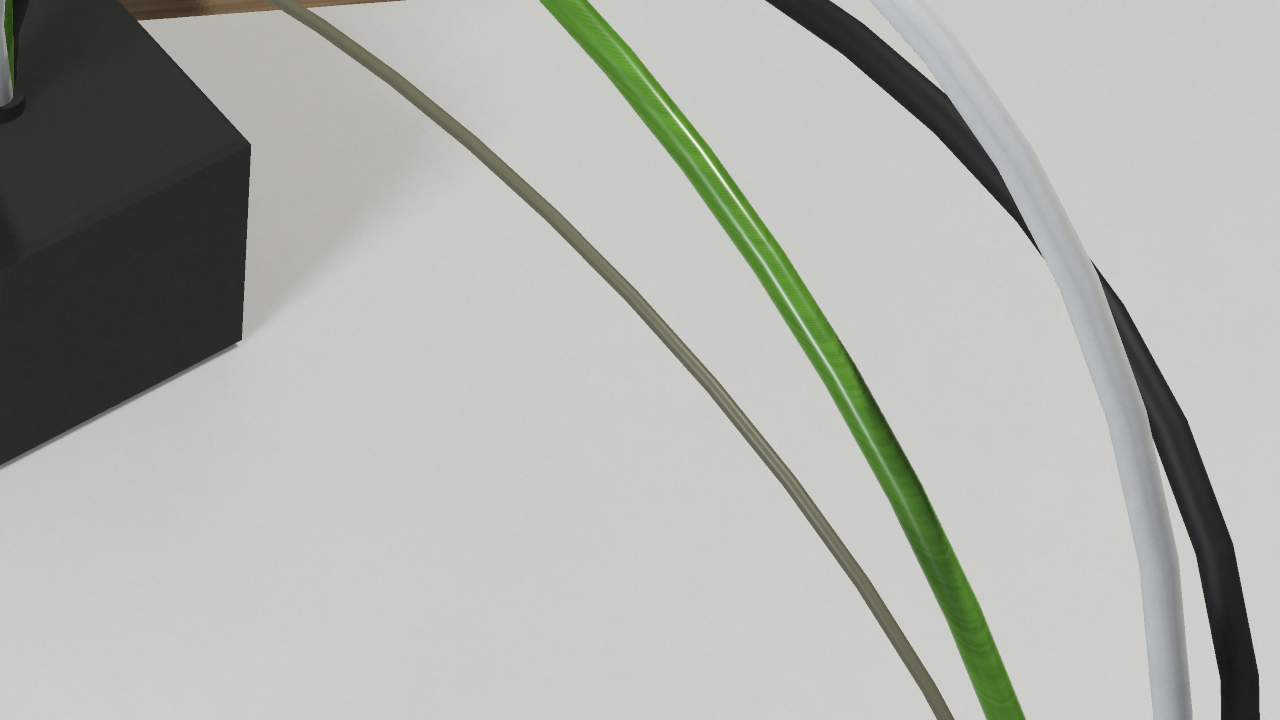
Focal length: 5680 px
What's the camera depth reading for point (248, 175)?
Options: 66 centimeters | 31 centimeters | 298 centimeters | 140 centimeters
Answer: 140 centimeters
What's the camera depth reading for point (458, 479)?
Options: 290 centimeters | 143 centimeters | 70 centimeters
Answer: 143 centimeters
What's the camera depth reading for point (66, 131)?
Options: 40 centimeters | 74 centimeters | 21 centimeters | 139 centimeters
Answer: 139 centimeters
What's the camera depth reading for point (590, 168)?
Options: 150 centimeters | 104 centimeters
Answer: 150 centimeters
What's the camera depth reading for point (150, 663)?
Options: 138 centimeters | 249 centimeters
Answer: 138 centimeters
What's the camera depth reading for point (145, 393)?
Options: 278 centimeters | 144 centimeters
Answer: 144 centimeters
depth of point (1094, 318)
Options: 106 centimeters | 31 centimeters | 57 centimeters
Answer: 106 centimeters
From point (458, 479), how far is point (66, 131)?
Options: 3 centimeters | 29 centimeters | 13 centimeters | 6 centimeters
Answer: 13 centimeters
